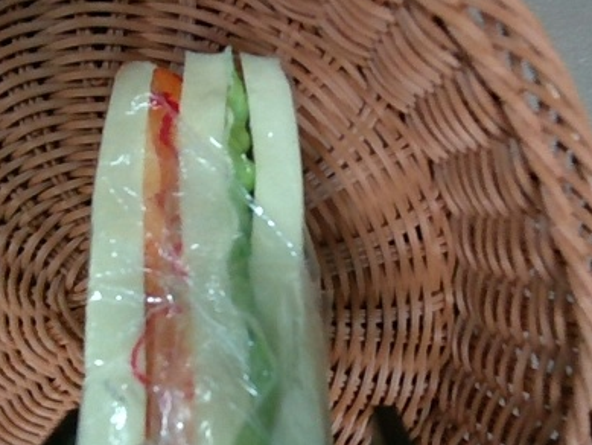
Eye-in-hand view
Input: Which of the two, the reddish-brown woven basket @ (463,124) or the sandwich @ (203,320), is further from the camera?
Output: reddish-brown woven basket
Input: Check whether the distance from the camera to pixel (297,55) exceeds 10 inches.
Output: no
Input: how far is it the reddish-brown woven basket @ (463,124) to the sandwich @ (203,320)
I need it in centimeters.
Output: 8.4
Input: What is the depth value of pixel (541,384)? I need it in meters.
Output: 0.165
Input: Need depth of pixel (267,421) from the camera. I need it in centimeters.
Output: 12.3
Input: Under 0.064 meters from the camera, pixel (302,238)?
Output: no
